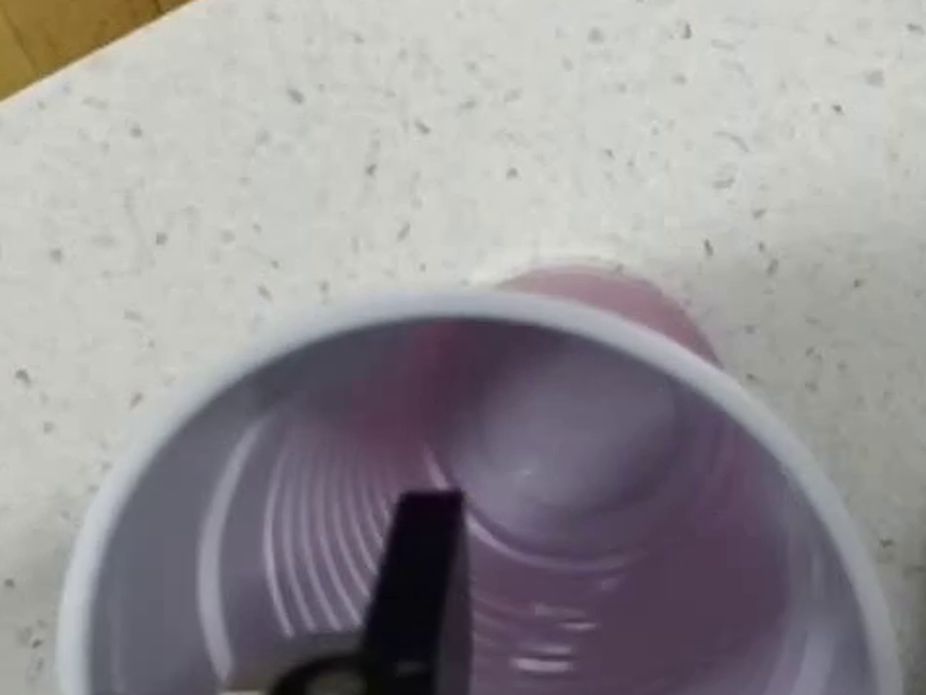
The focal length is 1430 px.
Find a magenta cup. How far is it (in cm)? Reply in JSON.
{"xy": [653, 471], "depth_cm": 24.4}
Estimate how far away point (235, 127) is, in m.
0.263
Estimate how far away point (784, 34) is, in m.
0.249
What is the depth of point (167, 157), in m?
0.266
